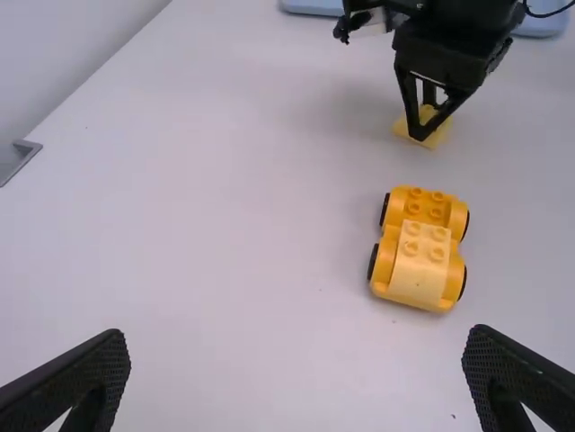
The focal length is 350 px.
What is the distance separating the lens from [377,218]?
28.7cm

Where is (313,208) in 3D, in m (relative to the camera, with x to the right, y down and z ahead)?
(0.015, -0.009, 0.296)

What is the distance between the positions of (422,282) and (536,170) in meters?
0.18

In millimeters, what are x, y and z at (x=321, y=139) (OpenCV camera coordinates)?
(25, -77, 343)

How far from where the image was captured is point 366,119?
0.36 metres

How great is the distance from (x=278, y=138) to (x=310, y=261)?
141mm

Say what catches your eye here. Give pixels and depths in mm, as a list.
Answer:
- pale yellow studded block (420, 256): 219 mm

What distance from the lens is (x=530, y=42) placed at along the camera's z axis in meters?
0.43

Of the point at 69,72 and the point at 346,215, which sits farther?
the point at 69,72

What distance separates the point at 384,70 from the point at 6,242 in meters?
0.41

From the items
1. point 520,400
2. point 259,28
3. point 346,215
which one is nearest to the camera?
point 520,400

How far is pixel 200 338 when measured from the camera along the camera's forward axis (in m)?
0.24

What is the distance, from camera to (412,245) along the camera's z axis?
22.4 centimetres

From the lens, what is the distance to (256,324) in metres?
0.24

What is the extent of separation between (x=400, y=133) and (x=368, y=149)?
0.04 m

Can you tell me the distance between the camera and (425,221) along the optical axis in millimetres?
257

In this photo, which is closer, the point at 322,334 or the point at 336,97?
the point at 322,334

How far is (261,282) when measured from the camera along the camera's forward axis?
0.849 ft
